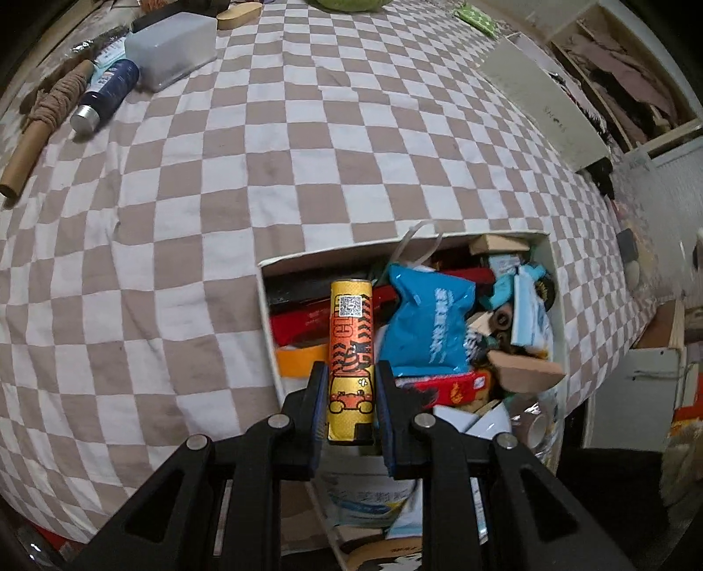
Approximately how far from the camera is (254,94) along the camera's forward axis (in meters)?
0.209

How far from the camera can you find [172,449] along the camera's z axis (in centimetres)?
13.7

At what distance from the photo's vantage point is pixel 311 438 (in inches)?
2.80

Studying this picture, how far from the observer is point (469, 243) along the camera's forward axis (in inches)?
7.62

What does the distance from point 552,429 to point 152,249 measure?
0.382m

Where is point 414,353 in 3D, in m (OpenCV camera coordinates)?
(0.038, 0.030, 0.152)

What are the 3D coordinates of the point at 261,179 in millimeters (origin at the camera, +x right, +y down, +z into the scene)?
(-71, -99, 197)

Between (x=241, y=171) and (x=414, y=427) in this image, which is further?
(x=241, y=171)

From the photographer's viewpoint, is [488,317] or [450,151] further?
[450,151]

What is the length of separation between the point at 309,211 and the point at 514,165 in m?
0.312

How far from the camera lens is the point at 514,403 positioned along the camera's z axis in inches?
6.72

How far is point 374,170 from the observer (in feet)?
0.747

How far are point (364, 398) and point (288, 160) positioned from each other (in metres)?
0.199

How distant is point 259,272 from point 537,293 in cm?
24.8

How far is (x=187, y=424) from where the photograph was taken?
0.474 ft

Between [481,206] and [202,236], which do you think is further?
[481,206]

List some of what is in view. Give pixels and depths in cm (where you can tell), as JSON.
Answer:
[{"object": "yellow-orange tube", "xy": [352, 325], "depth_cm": 12.3}, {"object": "blue pouch", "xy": [429, 325], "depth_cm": 15.2}, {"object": "white cardboard box", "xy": [264, 286]}]

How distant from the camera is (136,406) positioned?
0.440ft
